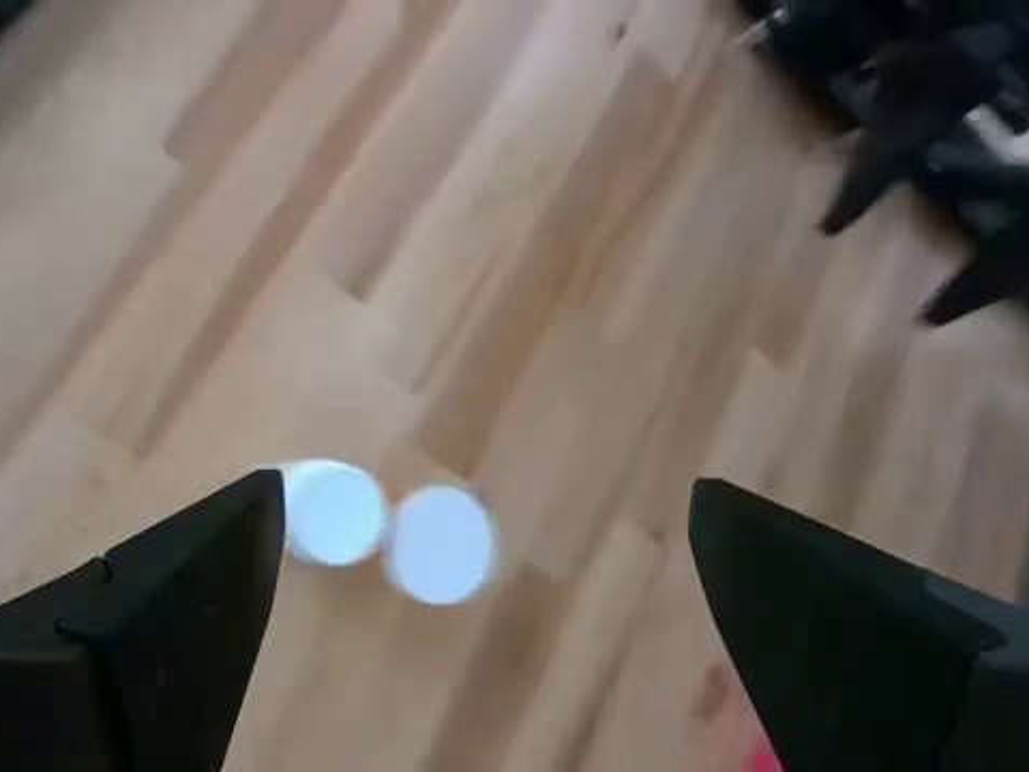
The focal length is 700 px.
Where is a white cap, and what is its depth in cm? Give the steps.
Location: (442, 543)
Edges: (441, 487), (441, 603)
Size in pixels = 603 - 487 = 116 px
Physical size ≈ 4.4 cm
Distance from the camera = focal length * physical size / size in pixels = 700 * 4.4 / 116 = 26.6 cm
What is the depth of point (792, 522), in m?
0.09
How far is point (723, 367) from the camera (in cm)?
42.5
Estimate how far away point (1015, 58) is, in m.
0.27
